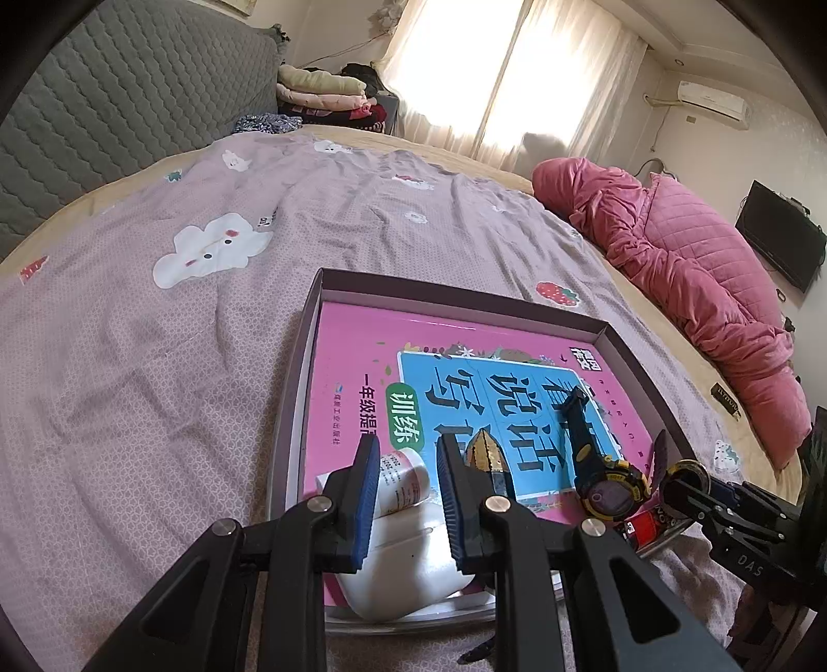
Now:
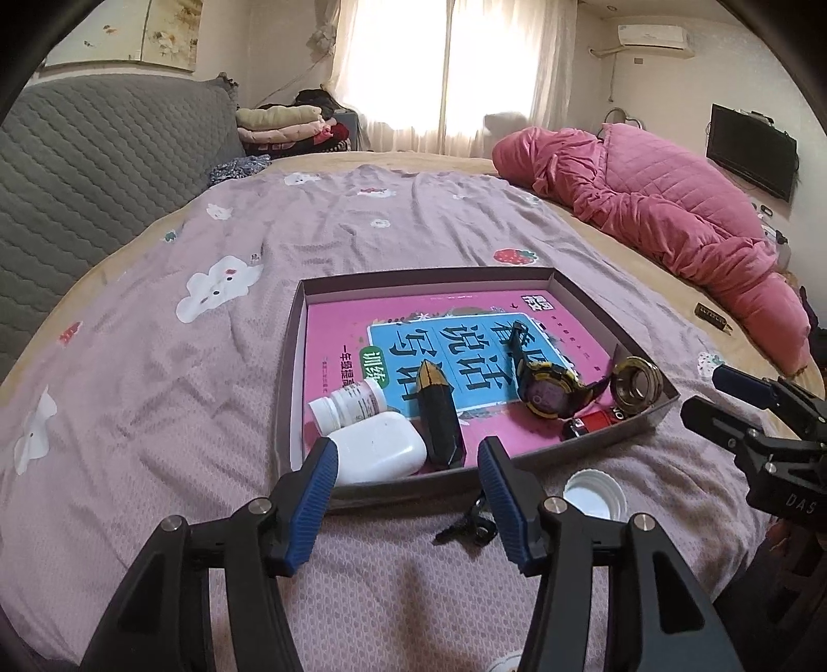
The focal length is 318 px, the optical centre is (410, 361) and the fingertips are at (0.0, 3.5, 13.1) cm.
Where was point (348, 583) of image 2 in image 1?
out of view
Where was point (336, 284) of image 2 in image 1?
[362, 283]
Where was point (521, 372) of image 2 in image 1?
[585, 461]
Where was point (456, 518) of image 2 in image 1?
[490, 636]
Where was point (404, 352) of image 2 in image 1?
[445, 402]
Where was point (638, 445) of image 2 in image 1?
[668, 549]
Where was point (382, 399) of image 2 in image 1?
[425, 483]
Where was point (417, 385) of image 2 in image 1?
[465, 459]
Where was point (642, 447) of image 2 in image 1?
[670, 550]
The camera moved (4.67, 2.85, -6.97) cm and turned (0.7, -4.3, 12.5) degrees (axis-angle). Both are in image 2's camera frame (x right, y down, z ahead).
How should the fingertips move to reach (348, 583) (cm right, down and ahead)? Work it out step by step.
Match in image 1: out of view, so can't triangulate
Depth by eye ≈ 13.7 cm
Right of the camera ≈ -3.3 cm
Down from the camera ≈ 11.8 cm
From the fingertips = (right, down, depth) − fingertips = (-3.3, 11.8, 13.7) − (0.0, 3.5, 13.1) = (-3.3, 8.3, 0.6) cm
If I closed now, would that point be between the fingertips? no
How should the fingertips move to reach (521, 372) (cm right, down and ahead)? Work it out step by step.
Match in image 1: (585, 461)
Lens distortion: too large to triangulate
Depth by eye ≈ 22.3 cm
Right of the camera ≈ 8.2 cm
Down from the camera ≈ 0.8 cm
From the fingertips = (right, down, depth) − fingertips = (8.2, 0.8, 22.3) − (0.0, 3.5, 13.1) = (8.2, -2.7, 9.2) cm
If I closed now, would that point be between the fingertips? no
